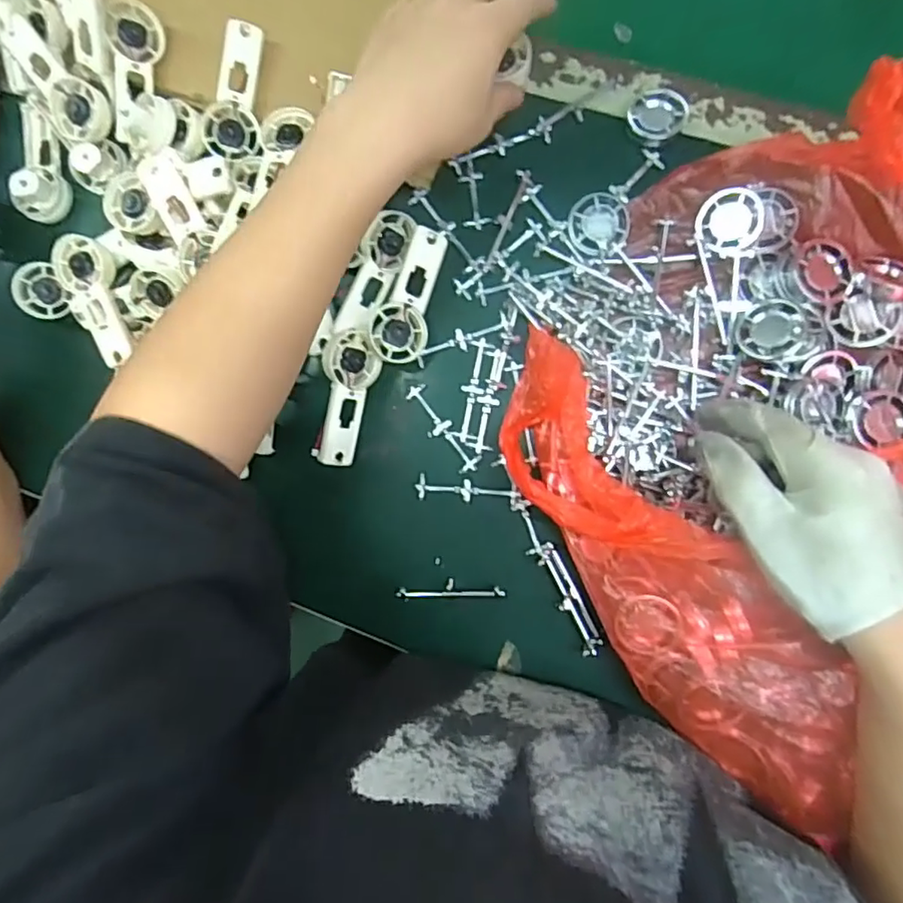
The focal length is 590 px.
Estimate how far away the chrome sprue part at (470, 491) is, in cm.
41.1
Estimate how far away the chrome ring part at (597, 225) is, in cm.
39.9
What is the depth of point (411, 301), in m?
0.399
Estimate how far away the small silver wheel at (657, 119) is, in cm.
39.9
